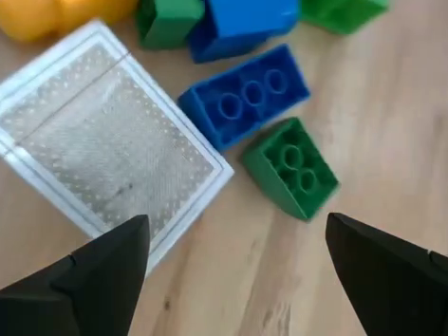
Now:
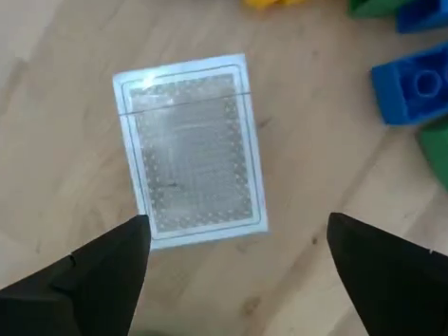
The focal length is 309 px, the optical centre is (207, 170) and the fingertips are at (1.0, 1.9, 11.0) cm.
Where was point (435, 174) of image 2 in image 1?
[266, 194]
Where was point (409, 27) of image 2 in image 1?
[201, 55]
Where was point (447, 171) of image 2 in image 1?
[274, 188]
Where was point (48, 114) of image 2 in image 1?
out of view
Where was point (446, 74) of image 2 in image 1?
[244, 96]
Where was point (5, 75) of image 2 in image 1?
out of view
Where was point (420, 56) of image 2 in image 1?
[216, 80]
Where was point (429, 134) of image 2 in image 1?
[250, 156]
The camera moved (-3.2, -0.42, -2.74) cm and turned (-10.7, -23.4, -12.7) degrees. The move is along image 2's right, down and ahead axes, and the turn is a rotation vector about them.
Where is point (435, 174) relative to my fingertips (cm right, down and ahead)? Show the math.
Match in image 1: (266, 194)
Lens distortion: small, but the parallax is too slight for a reliable depth
Depth ≈ 18.2 cm
Right of the camera ≈ 13.6 cm
Down from the camera ≈ 0.2 cm
From the fingertips = (right, down, depth) − fingertips = (13.6, 0.2, 18.2) − (1.0, 1.9, 11.0) = (12.6, -1.7, 7.2) cm
Between the fingers? no
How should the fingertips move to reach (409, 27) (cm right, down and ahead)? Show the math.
Match in image 1: (201, 55)
Lens distortion: small
With the camera's turn undone = (201, 55) rotated by (10.7, 23.4, 12.7) degrees = (379, -16)
Disparity in y = -16 − 27 = -43 px
Pixels from centre = -16 − 170 = -186 px
Depth = (focal length × move down − pixels from centre × move ahead) / disparity = (309 × (-0.42) − (-186) × (-2.74)) / (-43) = (-129.78 − 509.64) / (-43) = -639.42 / (-43) = 14.9 cm
Right of the camera ≈ 9.9 cm
Down from the camera ≈ -7.0 cm
From the fingertips = (right, down, depth) − fingertips = (9.9, -7.0, 14.9) − (1.0, 1.9, 11.0) = (8.9, -8.9, 3.9) cm
Between the fingers? no
